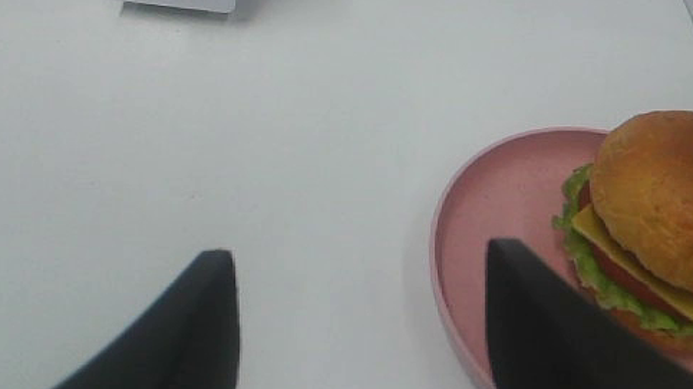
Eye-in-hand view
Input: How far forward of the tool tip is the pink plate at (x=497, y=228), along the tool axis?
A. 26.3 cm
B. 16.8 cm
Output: A
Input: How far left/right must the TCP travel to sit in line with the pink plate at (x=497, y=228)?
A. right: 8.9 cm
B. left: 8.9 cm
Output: A
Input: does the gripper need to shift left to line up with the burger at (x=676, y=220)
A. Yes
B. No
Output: B
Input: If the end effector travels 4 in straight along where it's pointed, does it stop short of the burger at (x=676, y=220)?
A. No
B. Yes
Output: B
